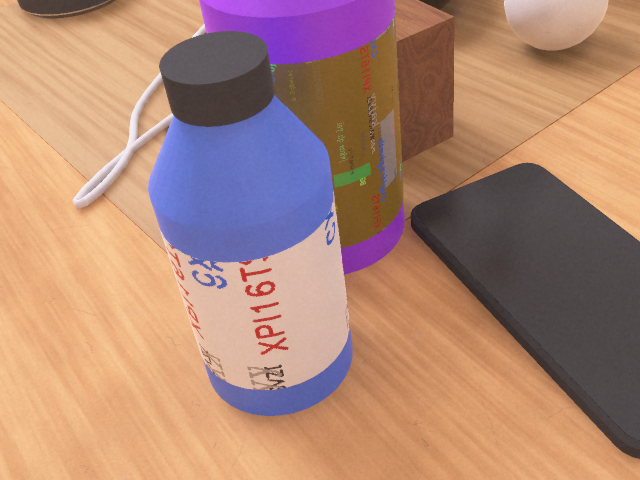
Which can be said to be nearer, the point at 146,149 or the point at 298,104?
the point at 298,104

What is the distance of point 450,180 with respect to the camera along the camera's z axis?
35.8 centimetres

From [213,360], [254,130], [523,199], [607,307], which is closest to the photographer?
[254,130]

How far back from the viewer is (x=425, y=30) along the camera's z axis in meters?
0.337

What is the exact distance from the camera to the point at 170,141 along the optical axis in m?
0.216

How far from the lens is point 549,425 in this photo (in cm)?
25.4

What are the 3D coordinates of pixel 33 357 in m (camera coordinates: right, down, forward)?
(-0.115, 0.047, 0.303)

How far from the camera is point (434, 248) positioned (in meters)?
0.319

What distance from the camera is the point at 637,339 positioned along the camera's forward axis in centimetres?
26.6

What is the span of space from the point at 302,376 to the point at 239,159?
3.40 inches

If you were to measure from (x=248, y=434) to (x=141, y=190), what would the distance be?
0.162 metres

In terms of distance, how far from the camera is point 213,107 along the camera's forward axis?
19.9cm

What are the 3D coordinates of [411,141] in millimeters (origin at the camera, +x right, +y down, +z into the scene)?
(45, -48, 369)

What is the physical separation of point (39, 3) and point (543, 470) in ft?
1.562

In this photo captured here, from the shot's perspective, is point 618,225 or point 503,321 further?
point 618,225

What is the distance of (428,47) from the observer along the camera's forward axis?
0.343m

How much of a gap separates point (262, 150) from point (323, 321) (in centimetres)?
6.7

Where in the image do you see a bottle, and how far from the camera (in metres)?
(250, 229), 0.211 metres
